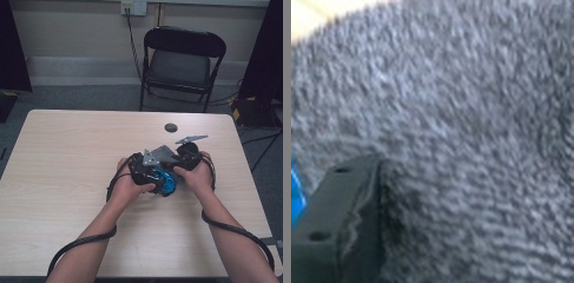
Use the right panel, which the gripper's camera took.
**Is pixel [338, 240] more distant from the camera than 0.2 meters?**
No

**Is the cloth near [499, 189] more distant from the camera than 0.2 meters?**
No

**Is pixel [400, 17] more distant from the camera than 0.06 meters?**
Yes

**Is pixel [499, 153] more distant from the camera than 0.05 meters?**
Yes

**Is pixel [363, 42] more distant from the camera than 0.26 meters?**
No

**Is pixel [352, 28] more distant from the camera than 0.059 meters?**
Yes

